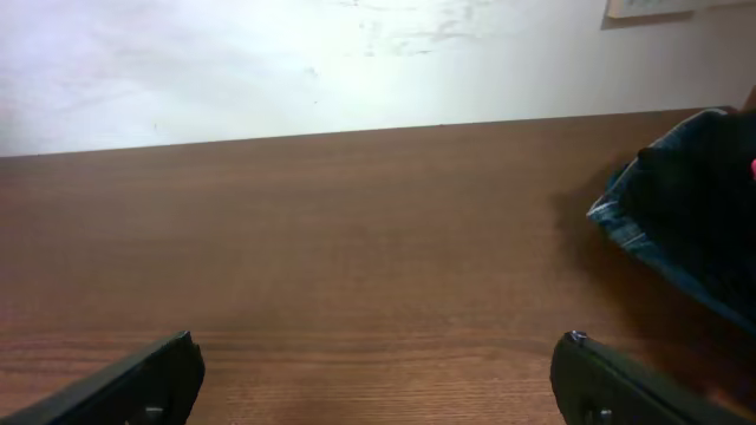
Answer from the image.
Operator: Determine the left-right offset of the dark fabric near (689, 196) from the fingertips. A rough figure will do.
Robot: 10 inches right.
Operator: Is the garment near (607, 213) rightward of where the gripper currently is?
Robot: yes
